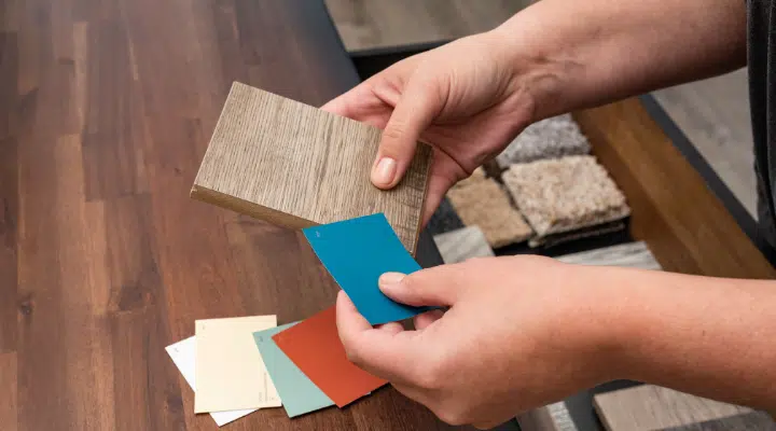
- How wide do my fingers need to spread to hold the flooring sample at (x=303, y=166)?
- 7.7 cm
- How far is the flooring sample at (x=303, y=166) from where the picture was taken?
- 62.6 cm
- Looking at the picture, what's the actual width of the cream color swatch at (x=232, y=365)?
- 5.8 cm
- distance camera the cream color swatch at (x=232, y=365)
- 63.3 cm
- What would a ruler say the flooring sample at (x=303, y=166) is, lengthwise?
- 14.1 cm
